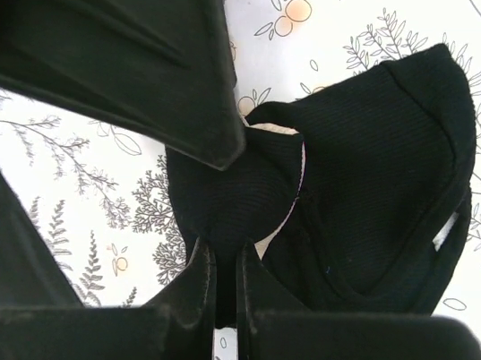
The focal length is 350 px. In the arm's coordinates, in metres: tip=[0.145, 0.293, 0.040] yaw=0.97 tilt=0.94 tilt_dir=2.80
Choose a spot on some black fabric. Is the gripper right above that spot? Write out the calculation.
Black fabric: at (388, 132)
Where the gripper would land: (249, 241)
Gap right in the picture ≈ 0.064 m
Gap up in the picture ≈ 0.046 m
Picture right, in the arm's axes = (cos(yaw), sin(yaw)) = (cos(0.97), sin(0.97)) = (0.565, 0.825)
Picture up, in the arm's axes = (-sin(yaw), cos(yaw)) = (-0.825, 0.565)
Move = gap right × picture right + gap up × picture up = 0.064 × (0.565, 0.825) + 0.046 × (-0.825, 0.565) = (-0.002, 0.079) m
Target = tip + move = (0.145, 0.293) + (-0.002, 0.079) = (0.143, 0.372) m
Length of the move = √((-0.002)² + 0.079²) = 0.079 m
Lined up (within 0.02 m)? 0.079 ≥ 0.02, so no
